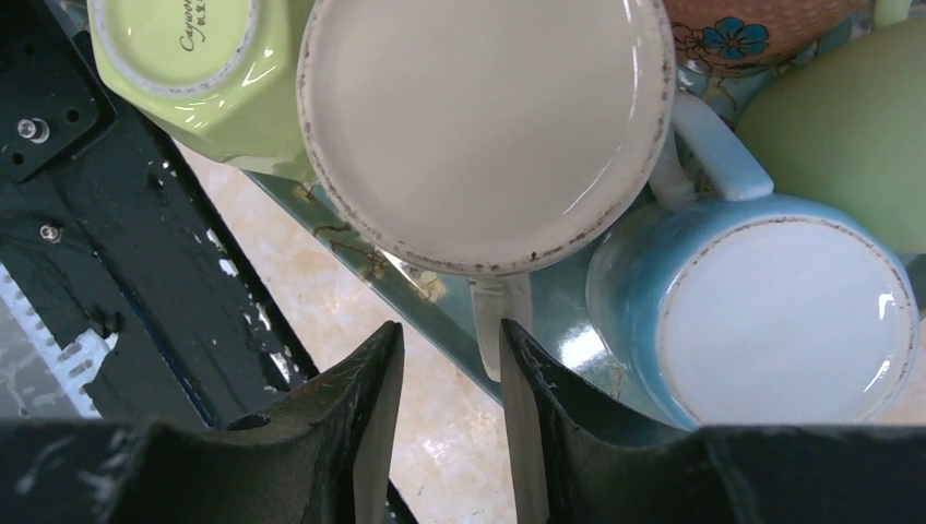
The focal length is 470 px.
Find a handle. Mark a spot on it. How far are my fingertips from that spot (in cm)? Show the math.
Where the fingertips would meet: at (450, 330), depth ≈ 14.9 cm
Handle: at (740, 180), depth ≈ 14.3 cm
Forward = object depth − fingertip depth = 14.3 − 14.9 = -0.6 cm
Right of the fingertips ≈ 8.8 cm
Down from the fingertips ≈ -4.6 cm
Straight-line distance = √(forward² + right² + down²) = √((-0.6)² + 8.8² + (-4.6)²) = 9.9 cm
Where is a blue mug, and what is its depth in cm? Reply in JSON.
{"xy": [754, 313], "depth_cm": 13.6}
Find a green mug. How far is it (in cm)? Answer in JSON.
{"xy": [831, 128], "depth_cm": 15.0}
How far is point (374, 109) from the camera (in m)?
0.094
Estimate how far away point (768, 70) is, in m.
0.211
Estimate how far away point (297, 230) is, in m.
0.248
